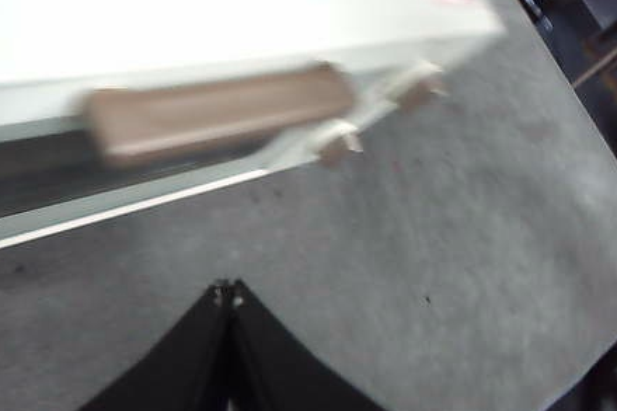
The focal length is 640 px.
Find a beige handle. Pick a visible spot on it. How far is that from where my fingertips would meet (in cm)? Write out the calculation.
Where the fingertips would meet: pixel (233, 326), depth ≈ 12.3 cm
Beige handle: pixel (140, 126), depth ≈ 20.9 cm
Ahead = object depth - fingertip depth = 20.9 - 12.3 = 8.6 cm
Right of the fingertips ≈ -3.0 cm
Down from the fingertips ≈ -4.5 cm
Straight-line distance = √(ahead² + right² + down²) = √(8.6² + (-3.0)² + (-4.5)²) = 10.2 cm
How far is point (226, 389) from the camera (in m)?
0.11
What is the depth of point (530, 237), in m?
0.66
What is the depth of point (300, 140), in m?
0.42
